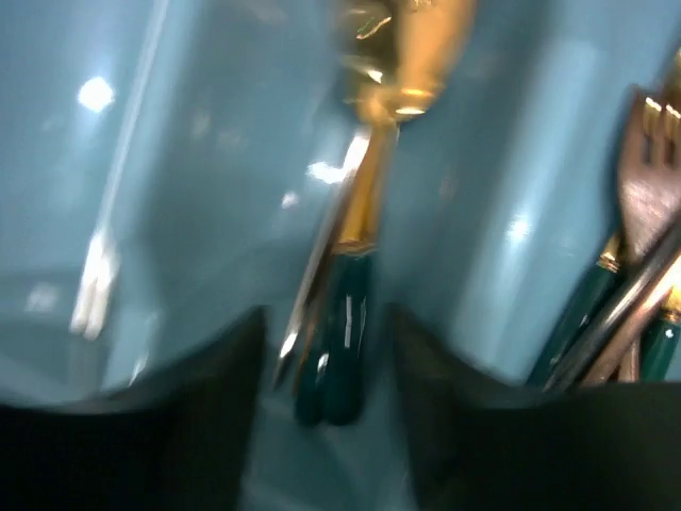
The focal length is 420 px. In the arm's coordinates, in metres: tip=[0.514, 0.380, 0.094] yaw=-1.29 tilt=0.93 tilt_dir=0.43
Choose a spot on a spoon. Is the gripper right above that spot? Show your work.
Spoon: pixel (421, 34)
Spot straight below the gripper: (346, 306)
Offset right in the picture: about 0.035 m
Offset up in the picture: about 0.110 m
Picture right, in the arm's axes = (cos(yaw), sin(yaw)) = (cos(-1.29), sin(-1.29)) = (0.277, -0.961)
Picture up, in the arm's axes = (-sin(yaw), cos(yaw)) = (0.961, 0.277)
Move = offset right * picture right + offset up * picture up = 0.035 * (0.277, -0.961) + 0.110 * (0.961, 0.277) = (0.115, -0.003) m
New position = tip + move = (0.514, 0.380) + (0.115, -0.003) = (0.629, 0.377) m
Length of the move = sqrt(0.115^2 + (-0.003)^2) = 0.115 m
Lined up (within 0.02 m)? 0.115 >= 0.02, so no
